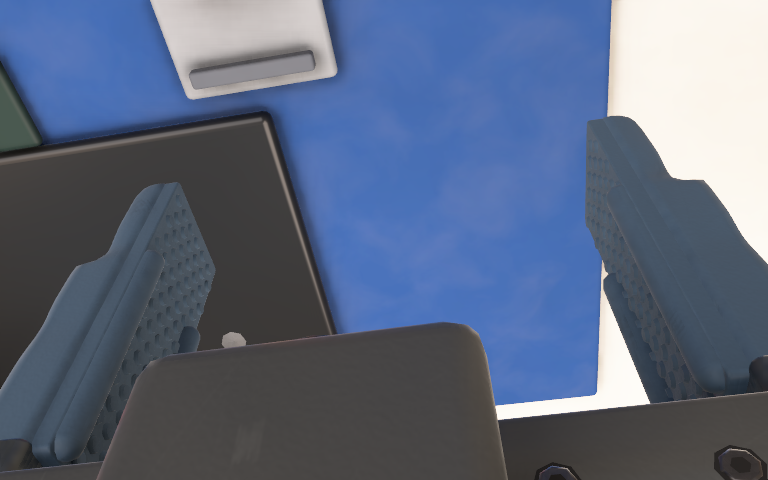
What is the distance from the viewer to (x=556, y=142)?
0.40 metres

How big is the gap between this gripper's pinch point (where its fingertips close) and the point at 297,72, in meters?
0.22

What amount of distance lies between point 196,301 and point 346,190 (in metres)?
0.28

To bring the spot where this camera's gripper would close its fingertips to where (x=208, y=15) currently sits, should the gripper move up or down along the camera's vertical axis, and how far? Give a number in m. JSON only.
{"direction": "up", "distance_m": 0.110}

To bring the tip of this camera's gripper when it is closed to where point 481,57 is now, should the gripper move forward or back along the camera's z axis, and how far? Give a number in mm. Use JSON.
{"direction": "forward", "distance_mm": 213}

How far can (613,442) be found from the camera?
0.224 feet

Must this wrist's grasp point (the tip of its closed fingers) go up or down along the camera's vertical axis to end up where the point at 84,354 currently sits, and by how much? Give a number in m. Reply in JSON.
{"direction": "down", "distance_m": 0.029}

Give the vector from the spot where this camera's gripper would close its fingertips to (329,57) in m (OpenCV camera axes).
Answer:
(-0.031, -0.092, 0.202)

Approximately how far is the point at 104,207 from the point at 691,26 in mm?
374

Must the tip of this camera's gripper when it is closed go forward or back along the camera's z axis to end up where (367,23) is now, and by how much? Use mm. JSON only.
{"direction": "forward", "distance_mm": 202}

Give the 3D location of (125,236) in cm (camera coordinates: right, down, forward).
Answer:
(-5.5, -0.1, 13.8)

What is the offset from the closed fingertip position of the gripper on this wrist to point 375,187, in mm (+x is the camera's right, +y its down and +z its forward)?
(-6, -25, 266)

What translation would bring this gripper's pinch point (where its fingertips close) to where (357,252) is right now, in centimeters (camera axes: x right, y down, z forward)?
(-1.9, 1.8, 29.9)

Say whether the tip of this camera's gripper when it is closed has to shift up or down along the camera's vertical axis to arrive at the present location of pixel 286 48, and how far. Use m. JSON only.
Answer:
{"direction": "up", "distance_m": 0.096}

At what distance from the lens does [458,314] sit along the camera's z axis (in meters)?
0.49

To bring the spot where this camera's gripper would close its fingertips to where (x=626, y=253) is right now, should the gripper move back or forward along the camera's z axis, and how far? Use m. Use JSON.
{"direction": "back", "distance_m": 0.034}

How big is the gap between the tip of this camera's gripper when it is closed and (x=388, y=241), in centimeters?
29.3

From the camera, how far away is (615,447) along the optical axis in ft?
0.22

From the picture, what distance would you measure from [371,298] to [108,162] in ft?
0.66

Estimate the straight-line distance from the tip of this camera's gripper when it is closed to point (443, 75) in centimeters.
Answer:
23.9
